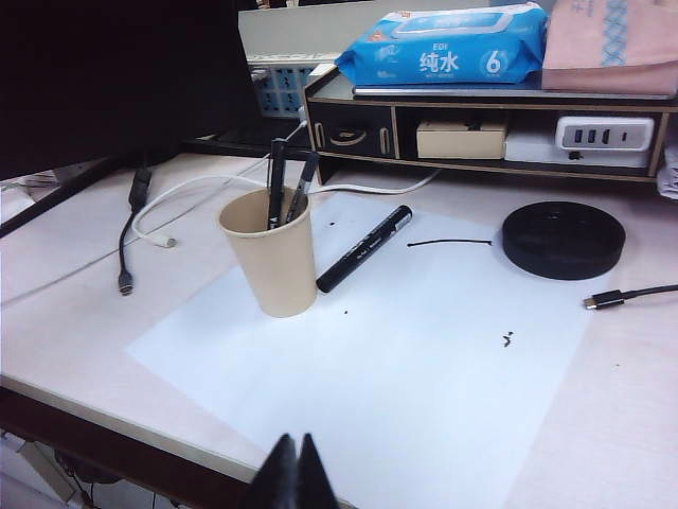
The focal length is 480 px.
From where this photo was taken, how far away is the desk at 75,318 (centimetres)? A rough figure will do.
The range from the camera to the desk at 75,318 is 45 cm.
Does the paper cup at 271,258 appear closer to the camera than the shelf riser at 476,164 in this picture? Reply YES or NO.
YES
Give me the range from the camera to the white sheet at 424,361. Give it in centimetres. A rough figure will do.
The white sheet at 424,361 lies at roughly 35 cm from the camera.
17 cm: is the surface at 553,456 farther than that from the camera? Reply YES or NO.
YES
